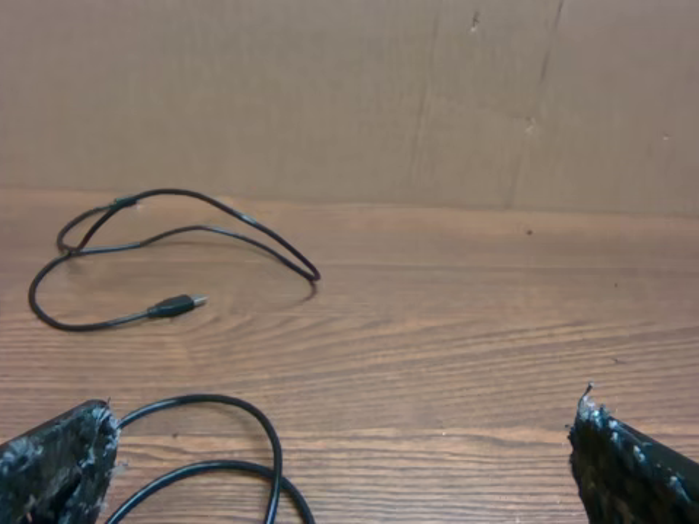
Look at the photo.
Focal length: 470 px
From the camera's viewpoint, the closer of the surface at (471,386) and the surface at (3,220) is the surface at (471,386).
The distance separating the surface at (666,326) and the surface at (471,386) is roughly 227 millimetres.
The distance between the lens and the surface at (133,83) is 537 millimetres.
The image puts the surface at (306,428) at a depth of 302 millimetres.
